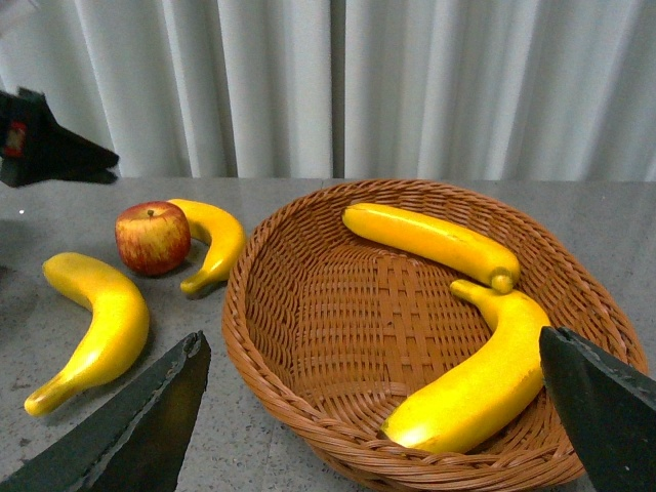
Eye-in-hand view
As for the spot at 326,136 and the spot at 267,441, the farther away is the spot at 326,136.
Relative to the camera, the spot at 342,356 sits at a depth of 29 centimeters.
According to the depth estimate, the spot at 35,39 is 58 centimeters from the camera.
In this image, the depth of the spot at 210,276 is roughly 37 centimeters.
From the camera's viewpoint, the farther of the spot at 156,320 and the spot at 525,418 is the spot at 156,320.
